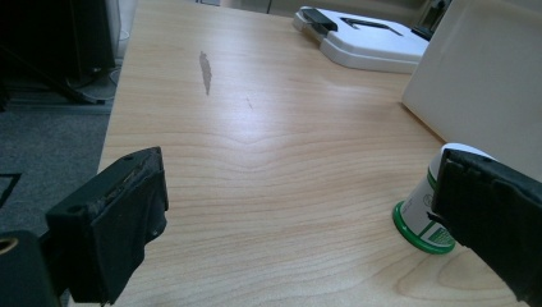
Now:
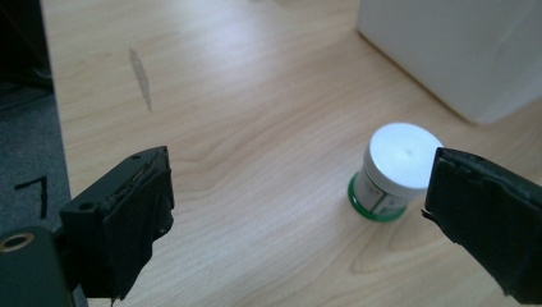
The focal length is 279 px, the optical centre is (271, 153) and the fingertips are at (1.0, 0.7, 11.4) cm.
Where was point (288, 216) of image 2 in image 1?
[329, 217]
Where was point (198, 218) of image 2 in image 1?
[235, 188]
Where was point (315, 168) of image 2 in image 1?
[359, 185]
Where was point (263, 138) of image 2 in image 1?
[311, 147]
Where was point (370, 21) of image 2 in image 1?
[415, 94]
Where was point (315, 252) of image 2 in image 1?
[356, 259]
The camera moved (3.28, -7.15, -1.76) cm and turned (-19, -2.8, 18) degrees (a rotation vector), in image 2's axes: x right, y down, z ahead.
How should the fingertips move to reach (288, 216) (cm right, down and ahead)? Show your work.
In image 1: (329, 217)
Lens distortion: small
With the camera's turn undone = (329, 217) rotated by (19, 2.8, -18) degrees = (345, 102)
Shift in y = 102 − 216 = -114 px
Pixels from centre = 102 − 153 = -51 px
Depth = (focal length × move down − pixels from centre × move ahead) ÷ shift = (279 × (-7.15) − (-51) × (-1.76)) ÷ (-114) = (-1994.85 − 89.76) ÷ (-114) = -2084.61 ÷ (-114) = 18.3 cm
Right of the camera = (x − centre x) × depth ÷ focal length = (288 − 271) × 18.3 ÷ 279 = 1.1 cm
Down from the camera = (y − centre y) × depth ÷ focal length = (216 − 153) × 18.3 ÷ 279 = 4.1 cm
Offset = (right, down, depth) − fingertips = (1.1, 4.1, 18.3) − (1.0, 0.7, 11.4) = (0.1, 3.4, 6.9) cm
Would the fingertips close on that exact spot? no
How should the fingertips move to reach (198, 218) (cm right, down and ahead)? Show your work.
In image 1: (235, 188)
Lens distortion: small
With the camera's turn undone = (235, 188) rotated by (19, 2.8, -18) degrees = (246, 103)
Shift in y = 103 − 218 = -115 px
Pixels from centre = 103 − 153 = -50 px
Depth = (focal length × move down − pixels from centre × move ahead) ÷ shift = (279 × (-7.15) − (-50) × (-1.76)) ÷ (-115) = (-1994.85 − 88) ÷ (-115) = -2082.85 ÷ (-115) = 18.1 cm
Right of the camera = (x − centre x) × depth ÷ focal length = (198 − 271) × 18.1 ÷ 279 = -4.7 cm
Down from the camera = (y − centre y) × depth ÷ focal length = (218 − 153) × 18.1 ÷ 279 = 4.2 cm
Offset = (right, down, depth) − fingertips = (-4.7, 4.2, 18.1) − (1.0, 0.7, 11.4) = (-5.7, 3.5, 6.7) cm
Would the fingertips close on that exact spot? no
